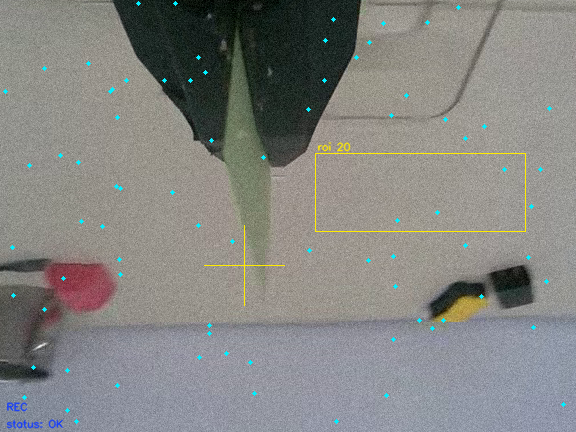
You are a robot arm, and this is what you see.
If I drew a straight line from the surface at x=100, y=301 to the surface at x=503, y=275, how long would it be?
41.6 cm
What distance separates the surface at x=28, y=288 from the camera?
46.9 cm
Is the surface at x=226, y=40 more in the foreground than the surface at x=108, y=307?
yes
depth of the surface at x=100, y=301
46.3 cm
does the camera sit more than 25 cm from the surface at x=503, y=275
yes
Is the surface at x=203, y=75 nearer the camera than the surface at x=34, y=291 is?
yes
